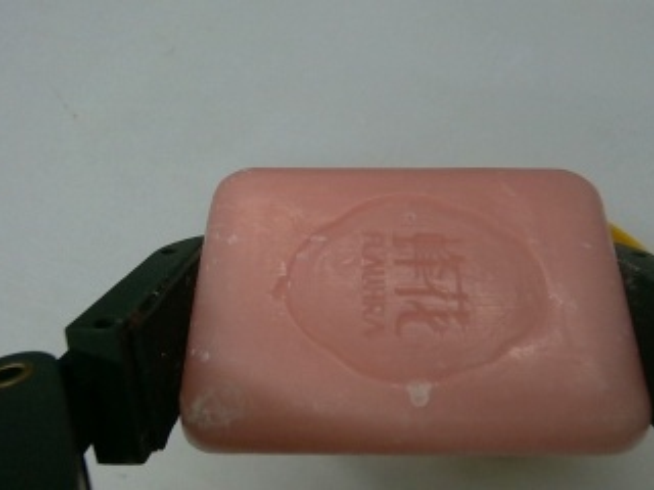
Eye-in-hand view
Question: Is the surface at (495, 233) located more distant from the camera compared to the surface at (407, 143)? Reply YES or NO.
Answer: NO.

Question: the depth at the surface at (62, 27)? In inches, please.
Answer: Maybe 13.2 inches.

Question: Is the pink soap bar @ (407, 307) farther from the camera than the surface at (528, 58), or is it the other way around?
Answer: That would be the surface at (528, 58).

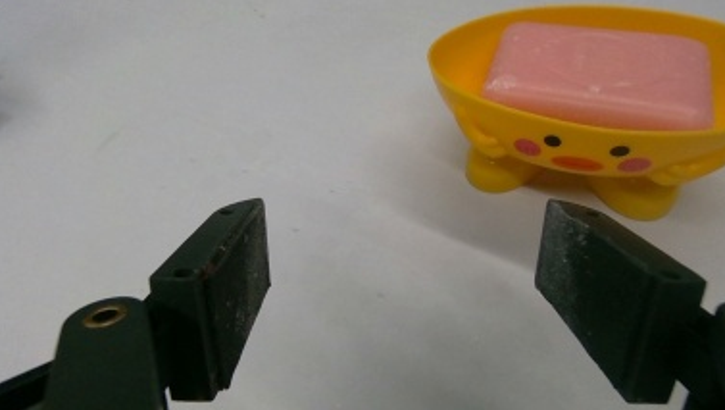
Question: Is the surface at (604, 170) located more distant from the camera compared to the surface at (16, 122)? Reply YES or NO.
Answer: NO.

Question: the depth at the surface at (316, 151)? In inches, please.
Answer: Maybe 9.2 inches.

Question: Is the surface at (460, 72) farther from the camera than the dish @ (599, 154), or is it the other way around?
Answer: That would be the surface at (460, 72).

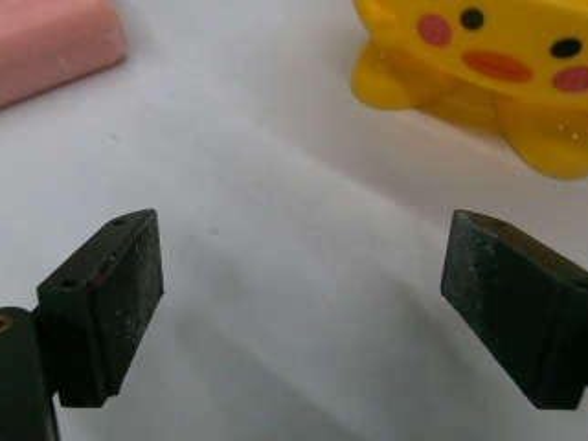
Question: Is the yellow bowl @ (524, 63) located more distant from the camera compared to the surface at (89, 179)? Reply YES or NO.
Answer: NO.

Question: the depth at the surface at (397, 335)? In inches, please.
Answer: Maybe 4.4 inches.

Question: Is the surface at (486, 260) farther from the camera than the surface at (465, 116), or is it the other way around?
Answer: That would be the surface at (465, 116).

